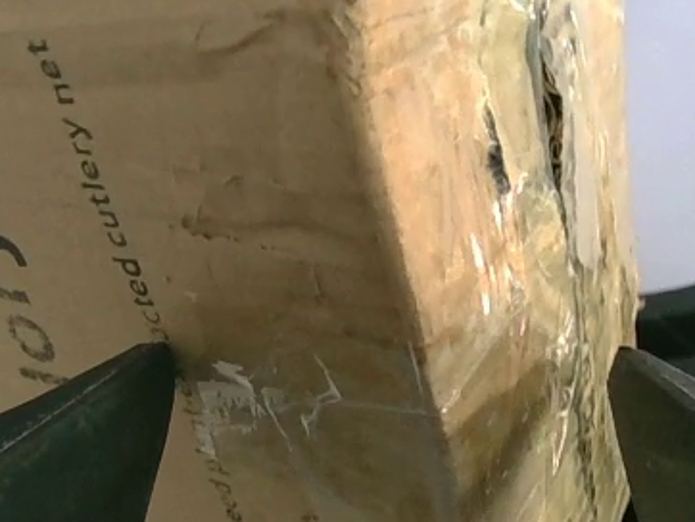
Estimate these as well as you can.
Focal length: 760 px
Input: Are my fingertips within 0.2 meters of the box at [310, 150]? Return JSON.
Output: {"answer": true}
